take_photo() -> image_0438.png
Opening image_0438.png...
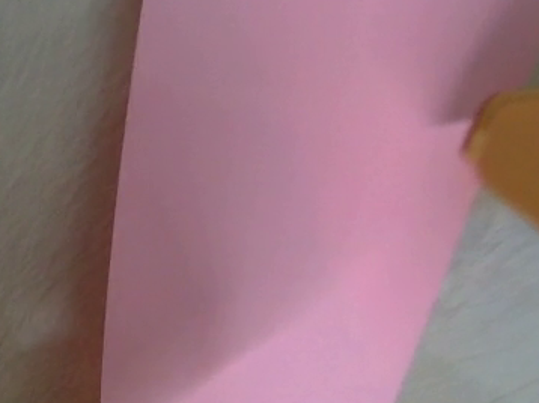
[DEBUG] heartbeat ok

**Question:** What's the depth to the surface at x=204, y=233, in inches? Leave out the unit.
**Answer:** 3.7

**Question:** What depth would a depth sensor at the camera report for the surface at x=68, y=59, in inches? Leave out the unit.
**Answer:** 2.7

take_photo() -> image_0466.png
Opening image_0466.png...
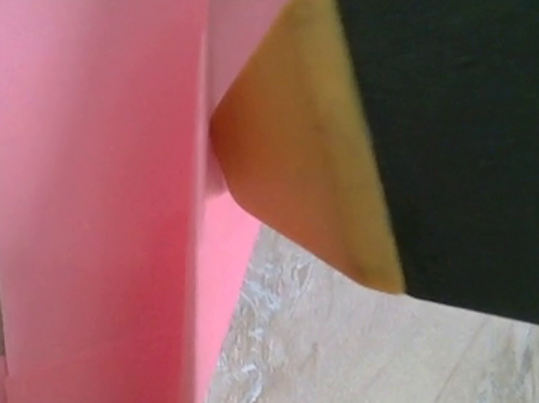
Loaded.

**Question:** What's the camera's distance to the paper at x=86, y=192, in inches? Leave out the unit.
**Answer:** 3.8

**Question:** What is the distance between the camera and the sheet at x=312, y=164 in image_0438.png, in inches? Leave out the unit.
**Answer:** 4.1

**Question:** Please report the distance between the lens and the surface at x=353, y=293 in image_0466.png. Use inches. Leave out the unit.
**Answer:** 6.0

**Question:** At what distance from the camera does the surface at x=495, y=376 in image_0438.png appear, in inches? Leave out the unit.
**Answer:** 8.1

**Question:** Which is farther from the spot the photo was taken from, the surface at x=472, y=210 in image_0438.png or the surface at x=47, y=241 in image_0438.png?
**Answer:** surface at x=472, y=210 in image_0438.png

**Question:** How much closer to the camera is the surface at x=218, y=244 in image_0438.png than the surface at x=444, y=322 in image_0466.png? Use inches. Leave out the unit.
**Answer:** 3.7

